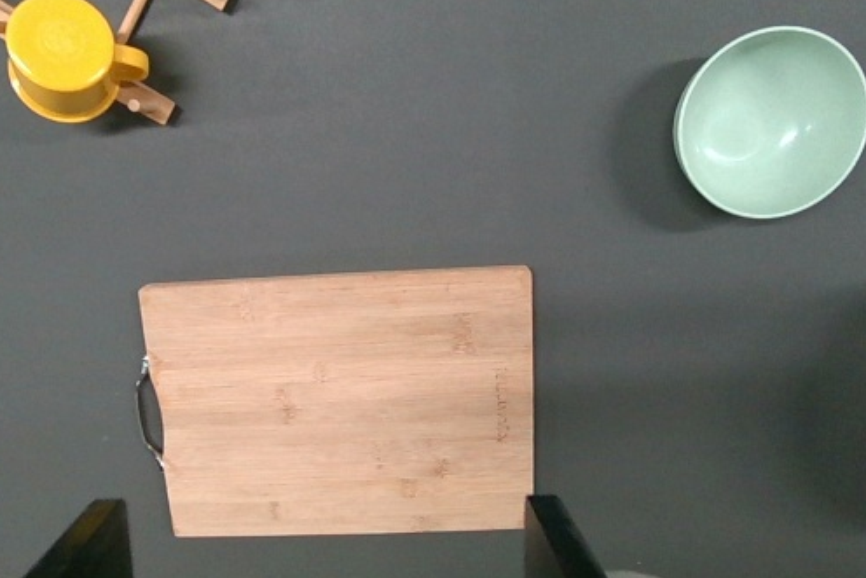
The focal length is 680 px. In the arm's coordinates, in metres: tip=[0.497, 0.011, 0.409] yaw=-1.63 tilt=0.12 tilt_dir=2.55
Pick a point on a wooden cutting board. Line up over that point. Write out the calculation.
Wooden cutting board: pixel (337, 404)
Where the gripper would land: (391, 263)
Error right in the image ≈ -0.049 m
Error up in the image ≈ -0.123 m
Image right, in the arm's axes = (cos(yaw), sin(yaw)) = (cos(-1.63), sin(-1.63)) = (-0.059, -0.998)
Image up, in the arm's axes = (-sin(yaw), cos(yaw)) = (0.998, -0.059)
Move = error right × image right + error up × image up = -0.049 × (-0.059, -0.998) + (-0.123) × (0.998, -0.059) = (-0.120, 0.056) m
Target = tip + move = (0.497, 0.011) + (-0.120, 0.056) = (0.377, 0.067) m
Distance to move = √((-0.120)² + 0.056²) = 0.132 m
Lined up before the move (within 0.02 m)? 0.132 ≥ 0.02, so no
